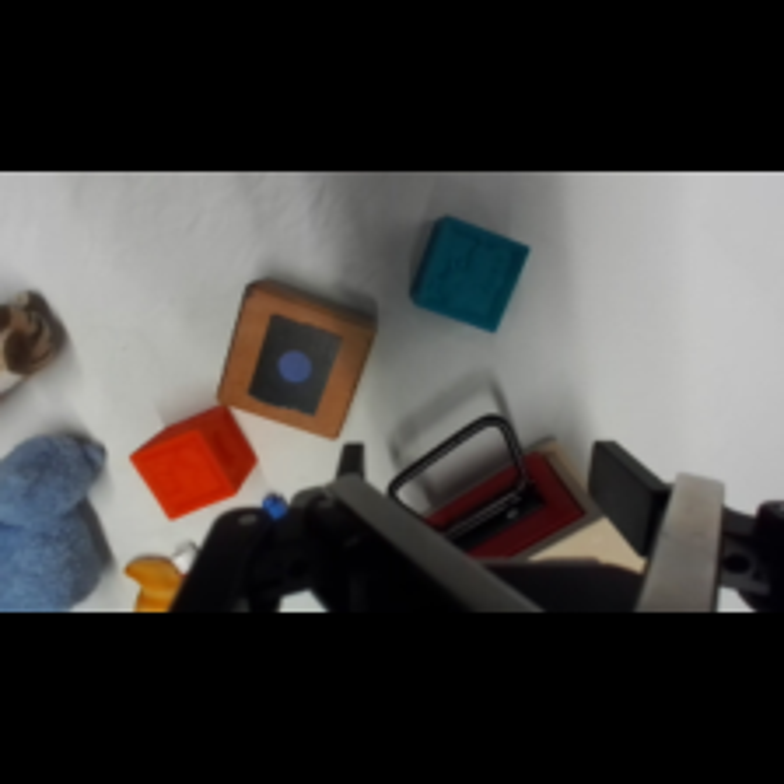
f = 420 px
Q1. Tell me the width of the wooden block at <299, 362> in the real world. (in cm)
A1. Around 8.5 centimeters

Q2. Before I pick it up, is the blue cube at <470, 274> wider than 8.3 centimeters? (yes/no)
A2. No

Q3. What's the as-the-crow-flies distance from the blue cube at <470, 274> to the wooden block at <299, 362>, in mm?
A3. Around 123 millimeters

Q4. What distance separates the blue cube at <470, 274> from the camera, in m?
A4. Around 0.257 meters

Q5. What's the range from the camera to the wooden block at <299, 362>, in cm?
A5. Around 28.2 centimeters

